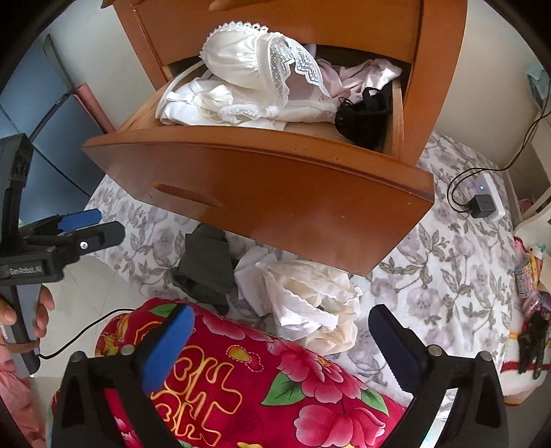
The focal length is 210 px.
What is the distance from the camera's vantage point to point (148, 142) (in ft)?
0.405

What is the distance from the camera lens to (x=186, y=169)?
14.4 centimetres

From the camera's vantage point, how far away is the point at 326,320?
230 mm

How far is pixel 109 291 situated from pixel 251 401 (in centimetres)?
127.4

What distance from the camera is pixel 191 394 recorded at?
142mm

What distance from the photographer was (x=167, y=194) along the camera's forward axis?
21.4cm

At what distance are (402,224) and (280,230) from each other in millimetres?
105

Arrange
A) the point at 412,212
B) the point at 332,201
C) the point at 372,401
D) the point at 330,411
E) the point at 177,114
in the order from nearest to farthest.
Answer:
the point at 412,212, the point at 332,201, the point at 330,411, the point at 372,401, the point at 177,114

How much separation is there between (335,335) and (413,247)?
21.4 cm

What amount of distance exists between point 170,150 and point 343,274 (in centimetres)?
24.3

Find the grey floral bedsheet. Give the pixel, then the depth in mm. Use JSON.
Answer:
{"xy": [447, 275], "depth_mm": 298}

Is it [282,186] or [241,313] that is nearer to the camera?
[282,186]

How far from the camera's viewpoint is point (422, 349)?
0.063 metres

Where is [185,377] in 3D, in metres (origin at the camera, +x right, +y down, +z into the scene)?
(-0.086, 0.124, 0.151)

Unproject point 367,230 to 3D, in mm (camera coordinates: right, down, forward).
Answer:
(56, -8, 125)

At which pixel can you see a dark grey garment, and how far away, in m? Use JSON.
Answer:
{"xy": [206, 265], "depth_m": 0.320}

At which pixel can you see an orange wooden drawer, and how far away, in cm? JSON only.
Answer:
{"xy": [276, 193], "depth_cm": 13.1}

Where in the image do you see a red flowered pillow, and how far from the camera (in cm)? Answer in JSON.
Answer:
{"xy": [241, 379], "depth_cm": 16.0}

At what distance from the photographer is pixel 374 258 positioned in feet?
0.514

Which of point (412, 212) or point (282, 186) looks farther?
point (282, 186)

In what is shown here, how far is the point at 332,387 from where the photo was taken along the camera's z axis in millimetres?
170

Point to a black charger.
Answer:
(482, 203)
